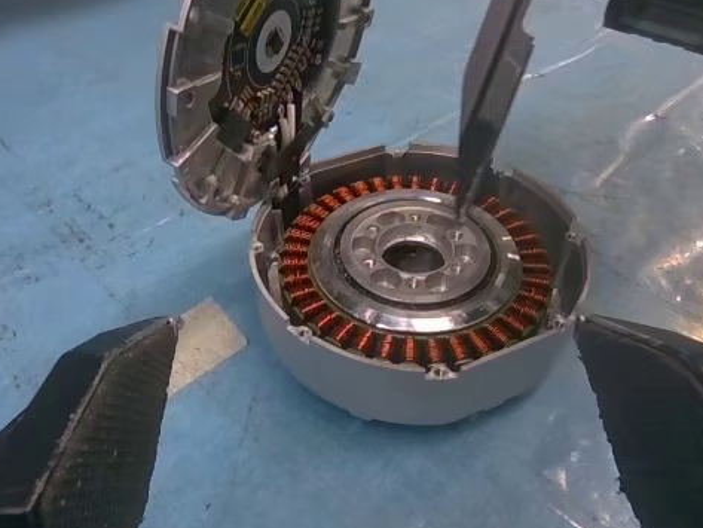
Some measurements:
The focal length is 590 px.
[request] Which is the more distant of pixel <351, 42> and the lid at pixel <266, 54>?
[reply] Pixel <351, 42> is the farther one.
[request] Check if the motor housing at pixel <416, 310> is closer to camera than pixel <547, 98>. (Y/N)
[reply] Y
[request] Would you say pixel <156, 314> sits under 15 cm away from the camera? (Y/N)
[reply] N
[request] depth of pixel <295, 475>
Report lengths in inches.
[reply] I'd estimate 5.9 in.
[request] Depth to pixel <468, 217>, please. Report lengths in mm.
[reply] 178 mm from the camera.
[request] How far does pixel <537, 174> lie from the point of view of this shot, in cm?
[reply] Looks like 24.4 cm.
